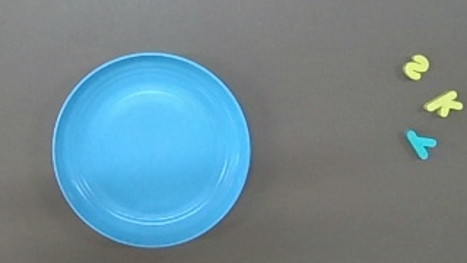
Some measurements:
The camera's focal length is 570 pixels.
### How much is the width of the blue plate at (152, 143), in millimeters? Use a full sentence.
The estimated width of the blue plate at (152, 143) is 196 millimeters.

